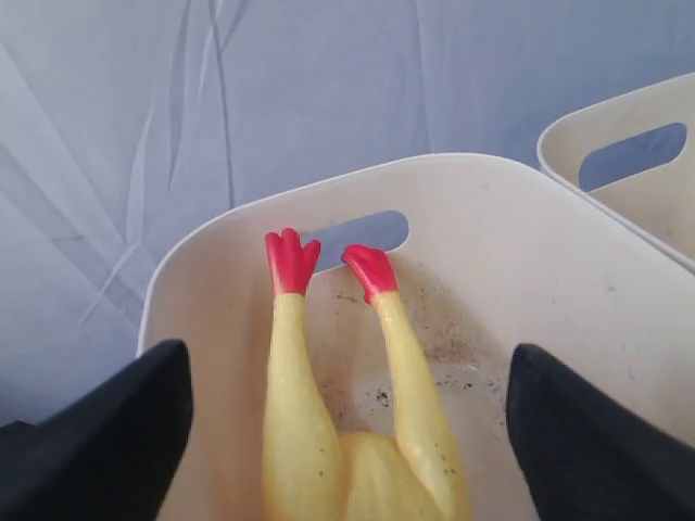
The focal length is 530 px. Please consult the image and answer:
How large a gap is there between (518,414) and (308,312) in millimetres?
193

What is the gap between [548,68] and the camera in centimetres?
46.3

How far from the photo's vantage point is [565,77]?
0.474 metres

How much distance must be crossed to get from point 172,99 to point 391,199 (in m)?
0.167

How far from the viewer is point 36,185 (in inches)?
14.06

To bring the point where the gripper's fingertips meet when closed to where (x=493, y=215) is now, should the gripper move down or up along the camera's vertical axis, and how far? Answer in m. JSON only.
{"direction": "up", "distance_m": 0.042}

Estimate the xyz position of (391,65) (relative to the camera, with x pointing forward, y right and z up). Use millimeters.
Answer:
(403, 34, 128)

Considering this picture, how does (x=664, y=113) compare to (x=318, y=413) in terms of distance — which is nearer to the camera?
(x=318, y=413)

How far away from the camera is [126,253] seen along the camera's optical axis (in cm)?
40.4

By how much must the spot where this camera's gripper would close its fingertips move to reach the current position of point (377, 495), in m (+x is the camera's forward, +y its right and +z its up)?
(0.074, 0.009, -0.062)

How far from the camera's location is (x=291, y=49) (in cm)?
36.3

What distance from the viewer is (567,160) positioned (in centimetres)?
29.9

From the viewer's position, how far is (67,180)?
36.0 centimetres

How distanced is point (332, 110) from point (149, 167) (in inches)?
5.40

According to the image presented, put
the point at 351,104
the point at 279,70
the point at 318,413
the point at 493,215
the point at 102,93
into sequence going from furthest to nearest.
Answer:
the point at 351,104 → the point at 279,70 → the point at 102,93 → the point at 493,215 → the point at 318,413

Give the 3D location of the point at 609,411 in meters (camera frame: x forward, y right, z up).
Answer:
(0.088, 0.043, -0.029)

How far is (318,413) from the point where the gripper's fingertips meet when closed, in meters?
0.108

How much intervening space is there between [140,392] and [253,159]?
313mm

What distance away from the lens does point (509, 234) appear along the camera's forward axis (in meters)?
0.261

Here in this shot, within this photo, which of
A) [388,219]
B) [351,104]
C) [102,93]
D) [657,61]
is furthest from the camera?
[657,61]

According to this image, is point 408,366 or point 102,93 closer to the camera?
point 408,366

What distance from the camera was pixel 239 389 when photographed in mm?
230

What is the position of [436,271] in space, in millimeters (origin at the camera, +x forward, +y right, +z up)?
(307, 51, -21)

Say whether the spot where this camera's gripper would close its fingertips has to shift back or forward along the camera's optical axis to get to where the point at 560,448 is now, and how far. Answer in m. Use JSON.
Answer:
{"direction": "back", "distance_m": 0.026}

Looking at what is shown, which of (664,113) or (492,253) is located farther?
(664,113)

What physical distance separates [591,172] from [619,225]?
0.162 meters

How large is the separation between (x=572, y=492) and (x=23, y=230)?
15.34 inches
